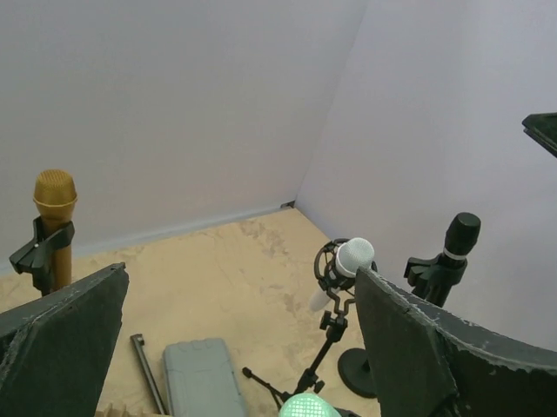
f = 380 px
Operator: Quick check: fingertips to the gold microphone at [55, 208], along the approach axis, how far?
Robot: 222 mm.
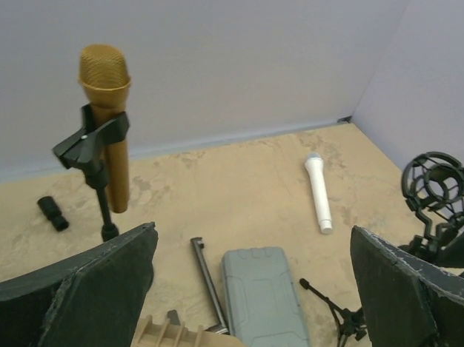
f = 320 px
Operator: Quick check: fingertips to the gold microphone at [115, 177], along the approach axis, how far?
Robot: 189 mm.
